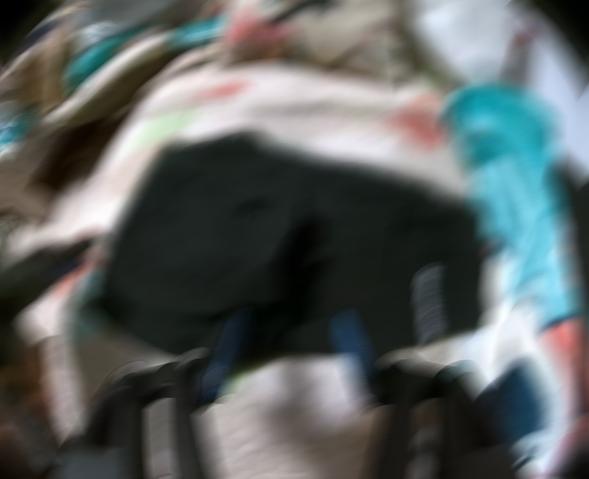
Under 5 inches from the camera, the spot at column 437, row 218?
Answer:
No
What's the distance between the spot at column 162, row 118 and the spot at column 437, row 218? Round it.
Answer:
15 inches
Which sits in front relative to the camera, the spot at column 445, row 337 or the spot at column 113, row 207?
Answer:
The spot at column 445, row 337
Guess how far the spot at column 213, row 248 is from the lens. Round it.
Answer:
7 inches
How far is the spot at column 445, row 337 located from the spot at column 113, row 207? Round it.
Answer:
14 inches
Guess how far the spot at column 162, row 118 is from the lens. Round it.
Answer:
10 inches
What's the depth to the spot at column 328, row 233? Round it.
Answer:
7 inches
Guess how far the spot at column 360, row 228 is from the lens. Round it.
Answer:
7 inches
